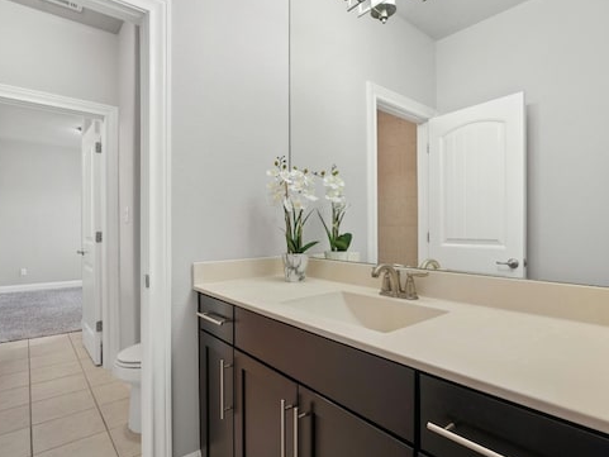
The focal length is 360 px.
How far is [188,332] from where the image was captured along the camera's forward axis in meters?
1.55

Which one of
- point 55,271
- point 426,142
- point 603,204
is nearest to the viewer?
point 603,204

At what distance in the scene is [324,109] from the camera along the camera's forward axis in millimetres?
1816

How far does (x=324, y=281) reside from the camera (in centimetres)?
171

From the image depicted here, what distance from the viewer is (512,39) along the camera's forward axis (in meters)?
1.10

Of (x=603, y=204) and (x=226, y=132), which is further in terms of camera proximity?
(x=226, y=132)

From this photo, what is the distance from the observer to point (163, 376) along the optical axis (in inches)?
57.6

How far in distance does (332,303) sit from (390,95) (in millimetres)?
877

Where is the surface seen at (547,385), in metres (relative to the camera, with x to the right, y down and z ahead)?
(0.39, 0.25, 0.57)

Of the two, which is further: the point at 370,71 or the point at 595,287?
the point at 370,71

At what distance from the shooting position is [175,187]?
151 centimetres

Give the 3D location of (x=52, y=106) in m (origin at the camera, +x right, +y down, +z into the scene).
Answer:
(-1.82, -0.87, 2.60)

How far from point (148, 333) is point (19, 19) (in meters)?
2.52

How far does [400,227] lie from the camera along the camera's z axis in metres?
1.46

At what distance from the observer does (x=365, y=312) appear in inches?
53.5

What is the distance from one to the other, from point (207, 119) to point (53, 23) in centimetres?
197

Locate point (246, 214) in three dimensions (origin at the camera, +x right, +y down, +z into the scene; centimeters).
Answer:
(-28, -7, 174)

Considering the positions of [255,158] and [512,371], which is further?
[255,158]

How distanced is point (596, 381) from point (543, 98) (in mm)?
790

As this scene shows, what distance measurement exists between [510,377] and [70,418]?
2.40 metres

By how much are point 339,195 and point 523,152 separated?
32.2 inches

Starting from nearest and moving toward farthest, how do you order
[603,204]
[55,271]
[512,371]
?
[512,371]
[603,204]
[55,271]

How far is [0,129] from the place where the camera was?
523 centimetres
